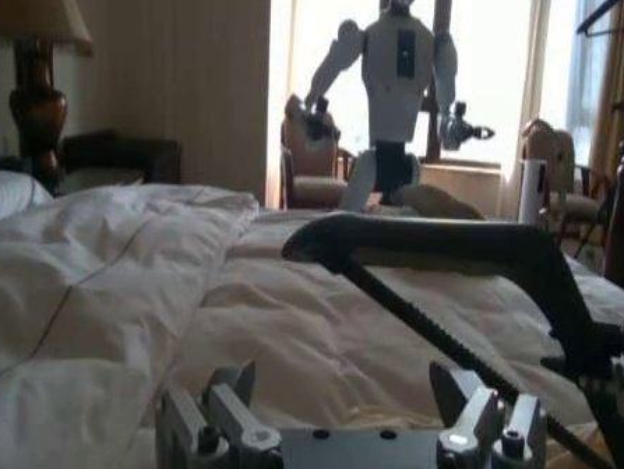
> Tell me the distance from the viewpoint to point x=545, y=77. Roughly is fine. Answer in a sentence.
It's roughly 4.6 metres from the lens.
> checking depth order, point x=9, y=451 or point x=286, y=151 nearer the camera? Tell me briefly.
Point x=9, y=451, by the look of it.
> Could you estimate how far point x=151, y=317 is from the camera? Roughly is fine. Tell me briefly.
Looks like 0.7 metres.
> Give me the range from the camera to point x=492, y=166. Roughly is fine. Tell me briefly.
Depth: 4.6 metres.
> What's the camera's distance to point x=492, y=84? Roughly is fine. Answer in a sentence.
It's about 4.7 metres away.
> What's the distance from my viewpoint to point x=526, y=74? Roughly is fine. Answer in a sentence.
That's 4.6 metres.
